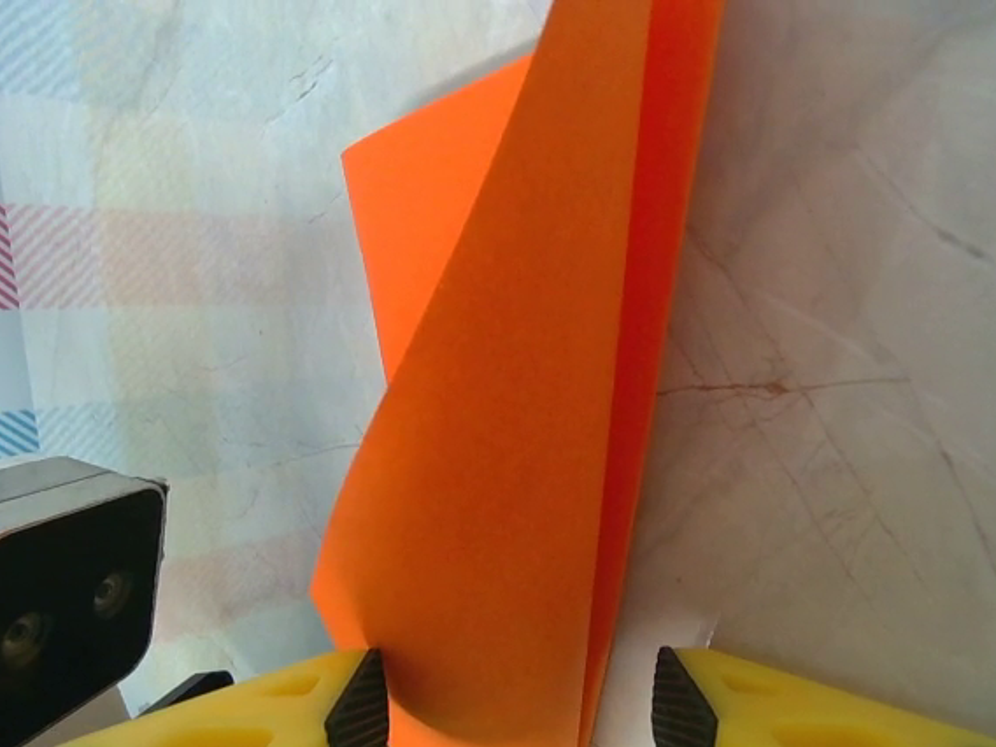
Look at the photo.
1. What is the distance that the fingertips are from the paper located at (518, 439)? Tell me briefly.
Approximately 3.6 cm.
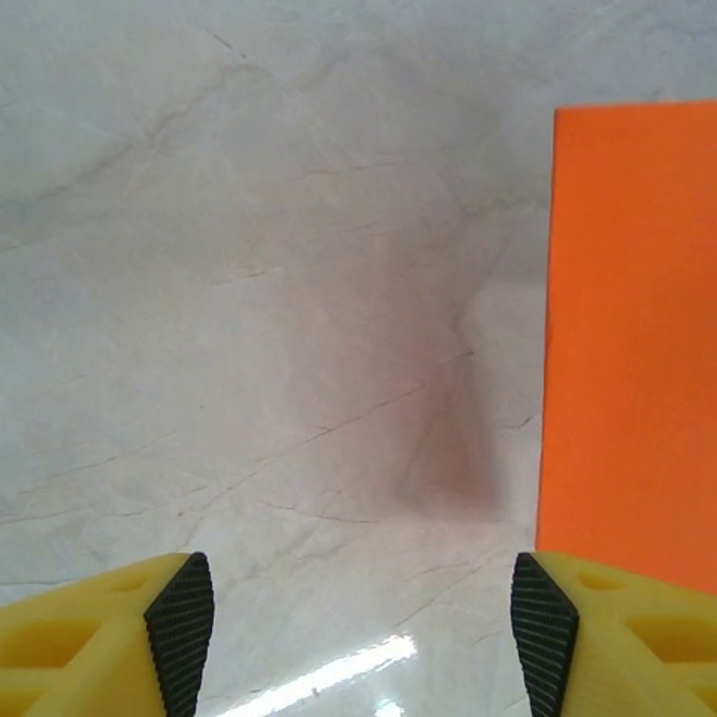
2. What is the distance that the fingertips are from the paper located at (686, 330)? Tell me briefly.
Approximately 15.9 cm.
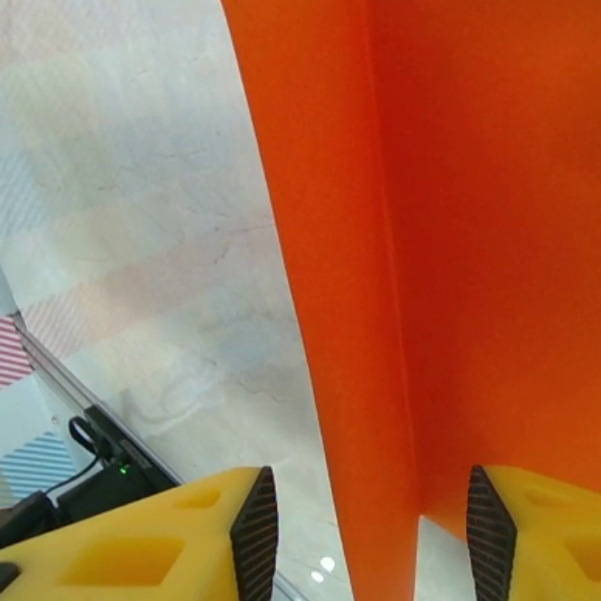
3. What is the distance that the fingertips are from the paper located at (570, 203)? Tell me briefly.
Approximately 7.5 cm.
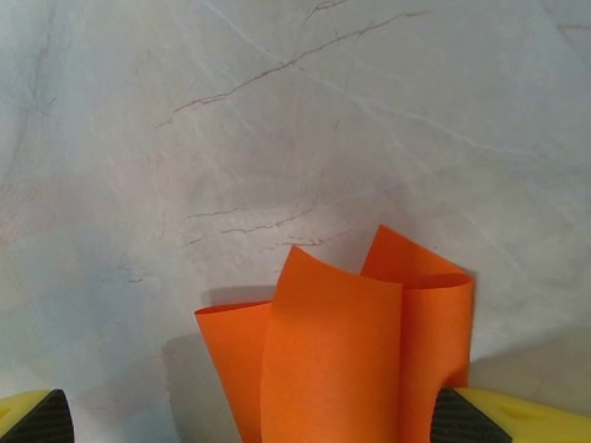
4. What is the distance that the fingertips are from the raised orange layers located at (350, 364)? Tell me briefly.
Approximately 2.3 cm.
